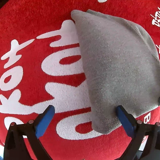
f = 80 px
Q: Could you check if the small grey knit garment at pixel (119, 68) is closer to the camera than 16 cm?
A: yes
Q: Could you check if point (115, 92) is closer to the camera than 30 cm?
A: yes
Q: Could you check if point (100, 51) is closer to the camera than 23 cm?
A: yes
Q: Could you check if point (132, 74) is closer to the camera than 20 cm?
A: yes
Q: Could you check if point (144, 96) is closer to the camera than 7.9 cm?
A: no
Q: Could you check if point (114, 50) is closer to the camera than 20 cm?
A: yes
